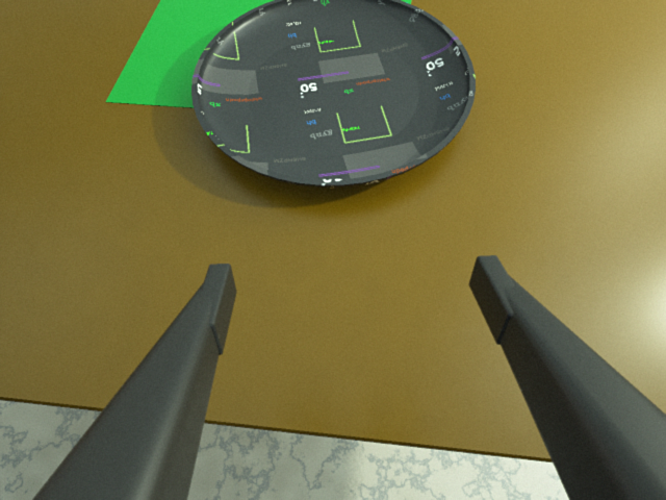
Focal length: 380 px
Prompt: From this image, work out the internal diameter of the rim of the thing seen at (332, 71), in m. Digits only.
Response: 0.247

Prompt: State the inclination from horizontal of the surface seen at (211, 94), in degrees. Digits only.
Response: 25

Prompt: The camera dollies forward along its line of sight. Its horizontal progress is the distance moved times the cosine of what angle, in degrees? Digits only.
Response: 63

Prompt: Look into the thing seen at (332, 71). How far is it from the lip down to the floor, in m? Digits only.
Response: 0.020

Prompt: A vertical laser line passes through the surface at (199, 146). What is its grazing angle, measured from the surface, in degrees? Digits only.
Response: 90

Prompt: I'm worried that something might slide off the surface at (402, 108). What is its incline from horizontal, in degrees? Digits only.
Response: 0

